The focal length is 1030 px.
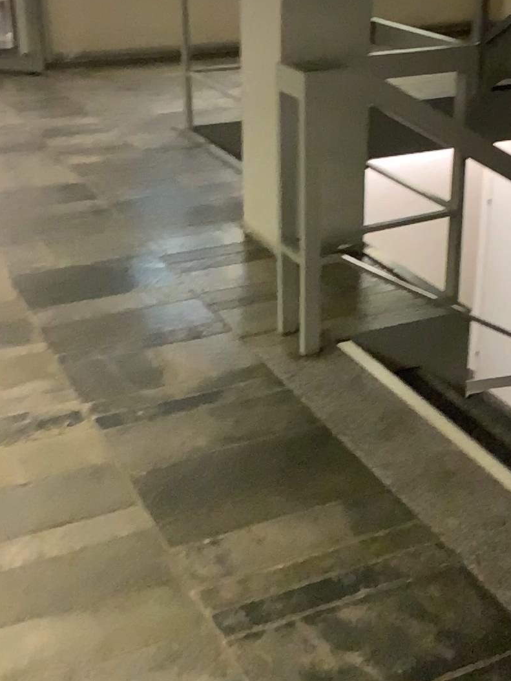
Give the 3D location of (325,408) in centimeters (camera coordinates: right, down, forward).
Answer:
(20, 19, 298)

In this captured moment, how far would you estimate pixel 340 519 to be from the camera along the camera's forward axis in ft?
8.18

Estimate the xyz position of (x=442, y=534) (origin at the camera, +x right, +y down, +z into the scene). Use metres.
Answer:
(0.44, 0.45, 2.43)

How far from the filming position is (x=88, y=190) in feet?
15.9

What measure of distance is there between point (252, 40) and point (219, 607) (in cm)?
221

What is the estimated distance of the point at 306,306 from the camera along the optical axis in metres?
3.21

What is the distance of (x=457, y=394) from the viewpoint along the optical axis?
3.51m

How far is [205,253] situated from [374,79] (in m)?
1.24

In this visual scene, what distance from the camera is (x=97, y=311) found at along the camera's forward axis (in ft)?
11.9

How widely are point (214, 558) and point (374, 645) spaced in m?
0.44

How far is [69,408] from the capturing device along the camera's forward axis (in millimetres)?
3009

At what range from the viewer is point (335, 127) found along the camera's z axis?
117 inches

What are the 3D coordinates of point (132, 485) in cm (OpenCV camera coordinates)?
(-31, 37, 265)

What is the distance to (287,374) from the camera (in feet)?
10.4

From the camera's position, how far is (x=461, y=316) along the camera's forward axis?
3621 millimetres
